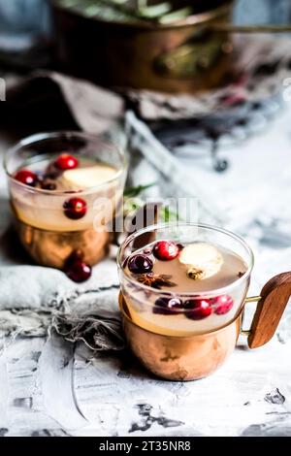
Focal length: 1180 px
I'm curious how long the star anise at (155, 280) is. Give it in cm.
roughly 2.4 centimetres
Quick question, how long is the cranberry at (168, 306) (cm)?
roughly 1.7 centimetres
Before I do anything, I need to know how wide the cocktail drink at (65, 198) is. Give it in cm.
roughly 7.5 centimetres
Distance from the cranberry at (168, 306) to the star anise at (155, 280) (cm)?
roughly 2.8 centimetres
